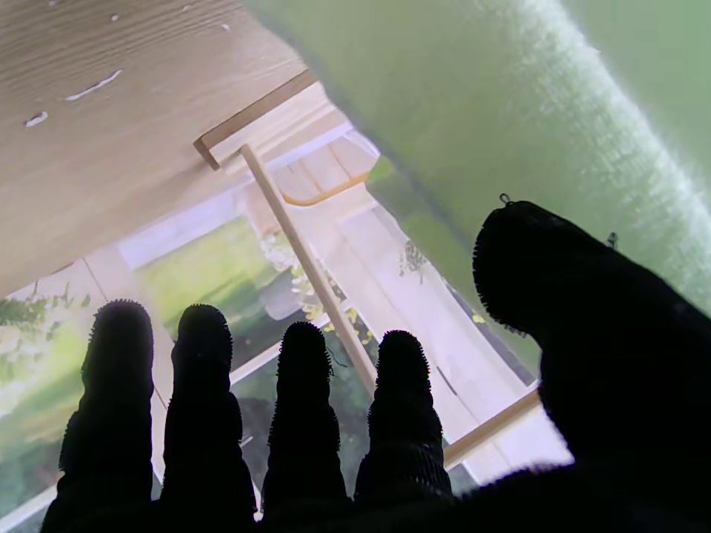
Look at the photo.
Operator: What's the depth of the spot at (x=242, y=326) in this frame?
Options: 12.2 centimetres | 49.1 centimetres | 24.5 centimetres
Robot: 49.1 centimetres
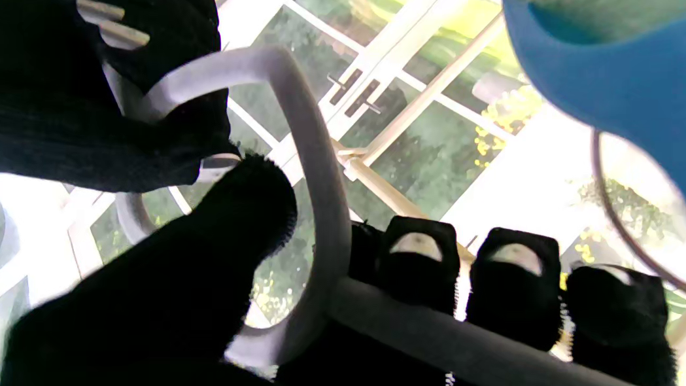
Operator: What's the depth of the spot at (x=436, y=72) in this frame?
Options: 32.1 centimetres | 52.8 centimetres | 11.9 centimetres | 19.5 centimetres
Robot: 52.8 centimetres
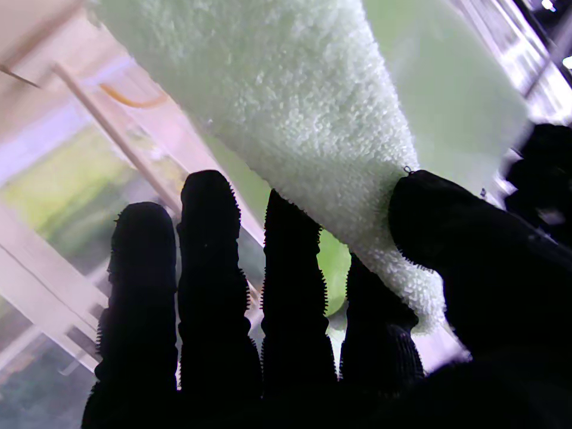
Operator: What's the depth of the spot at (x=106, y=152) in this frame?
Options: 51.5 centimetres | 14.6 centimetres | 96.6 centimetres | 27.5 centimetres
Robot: 51.5 centimetres
